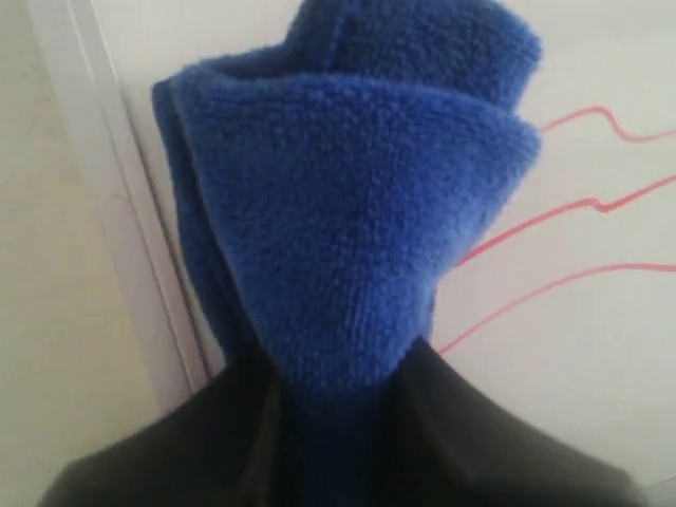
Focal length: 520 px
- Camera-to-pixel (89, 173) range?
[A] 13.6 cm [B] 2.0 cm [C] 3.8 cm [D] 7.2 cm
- A
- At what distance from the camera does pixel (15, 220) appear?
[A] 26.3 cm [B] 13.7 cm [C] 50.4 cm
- B
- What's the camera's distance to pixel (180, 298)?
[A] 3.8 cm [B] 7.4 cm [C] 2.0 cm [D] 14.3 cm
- D
